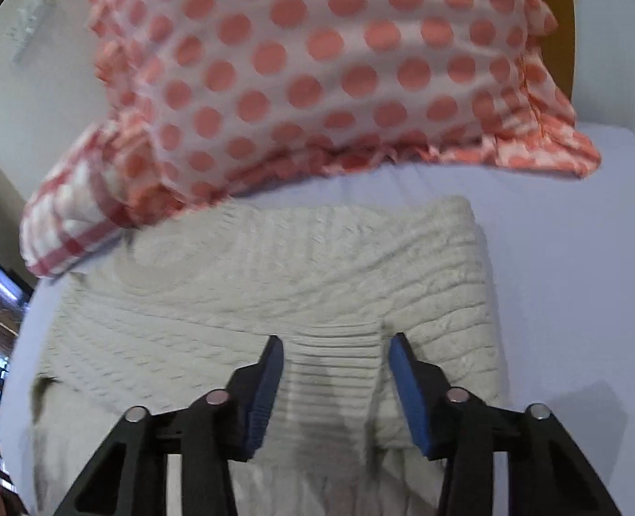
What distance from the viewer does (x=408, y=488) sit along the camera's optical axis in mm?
91

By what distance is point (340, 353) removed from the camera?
0.123 metres

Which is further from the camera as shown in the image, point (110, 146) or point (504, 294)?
point (110, 146)

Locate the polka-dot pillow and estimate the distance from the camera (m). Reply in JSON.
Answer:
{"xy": [337, 74], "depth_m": 0.181}

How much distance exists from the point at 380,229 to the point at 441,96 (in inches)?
4.85

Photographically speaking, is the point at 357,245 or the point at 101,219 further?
the point at 101,219

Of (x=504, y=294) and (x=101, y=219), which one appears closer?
(x=504, y=294)

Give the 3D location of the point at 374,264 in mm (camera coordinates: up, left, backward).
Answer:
(-4, -33, -162)

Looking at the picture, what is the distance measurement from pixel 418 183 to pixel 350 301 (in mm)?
118

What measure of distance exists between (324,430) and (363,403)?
0.82 inches

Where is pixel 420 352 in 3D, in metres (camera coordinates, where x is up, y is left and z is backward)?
(-0.040, -0.044, -0.113)

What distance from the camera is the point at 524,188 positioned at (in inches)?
6.97

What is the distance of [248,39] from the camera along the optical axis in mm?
164

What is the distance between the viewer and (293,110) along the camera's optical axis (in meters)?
0.203

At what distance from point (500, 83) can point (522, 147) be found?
6.2 centimetres

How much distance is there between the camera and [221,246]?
23.1 cm

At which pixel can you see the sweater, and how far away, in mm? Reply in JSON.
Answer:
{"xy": [267, 283], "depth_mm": 190}

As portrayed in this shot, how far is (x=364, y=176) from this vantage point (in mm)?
239

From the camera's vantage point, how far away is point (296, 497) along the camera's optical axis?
3.94 inches
